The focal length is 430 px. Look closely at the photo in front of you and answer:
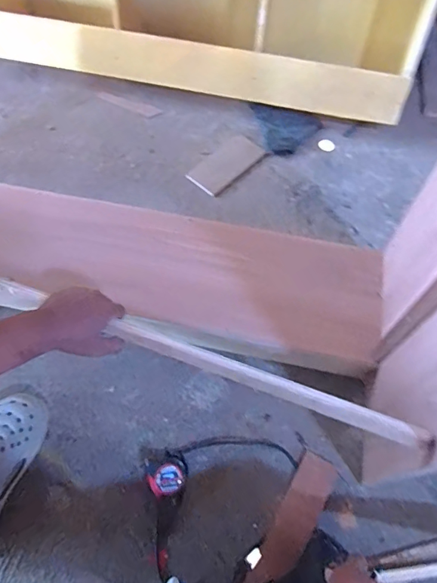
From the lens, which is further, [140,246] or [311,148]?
[311,148]

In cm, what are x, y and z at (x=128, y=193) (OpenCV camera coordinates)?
(-23.3, -25.2, 110.8)

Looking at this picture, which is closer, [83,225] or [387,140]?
[83,225]

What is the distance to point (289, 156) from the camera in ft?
3.847

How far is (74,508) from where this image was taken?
773mm

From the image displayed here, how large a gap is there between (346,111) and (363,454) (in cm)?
88.0

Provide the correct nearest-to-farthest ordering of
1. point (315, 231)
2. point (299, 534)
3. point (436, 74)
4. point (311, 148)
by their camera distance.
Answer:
point (299, 534)
point (315, 231)
point (311, 148)
point (436, 74)

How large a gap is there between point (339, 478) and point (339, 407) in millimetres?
312

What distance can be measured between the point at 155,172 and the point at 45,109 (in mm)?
412

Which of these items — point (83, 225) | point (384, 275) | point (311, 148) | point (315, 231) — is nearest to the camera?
point (384, 275)

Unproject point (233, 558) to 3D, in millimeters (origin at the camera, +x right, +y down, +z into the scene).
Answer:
(25, 458, 739)

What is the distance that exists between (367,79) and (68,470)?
1.150m

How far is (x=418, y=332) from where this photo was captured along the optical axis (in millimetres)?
638

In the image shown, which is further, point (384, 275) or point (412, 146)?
point (412, 146)

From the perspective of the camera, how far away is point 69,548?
74.5 centimetres

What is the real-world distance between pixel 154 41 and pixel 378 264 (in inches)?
33.26

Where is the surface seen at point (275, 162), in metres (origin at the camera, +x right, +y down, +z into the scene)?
(0.154, -0.347, 1.160)

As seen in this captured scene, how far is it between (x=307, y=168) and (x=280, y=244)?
0.318 m

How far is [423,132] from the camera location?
4.043ft

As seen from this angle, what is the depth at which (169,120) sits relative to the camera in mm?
1245

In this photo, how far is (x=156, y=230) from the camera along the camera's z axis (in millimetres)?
950

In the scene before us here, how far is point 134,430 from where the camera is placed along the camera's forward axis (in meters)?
0.834

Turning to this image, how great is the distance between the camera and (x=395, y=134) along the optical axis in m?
1.221
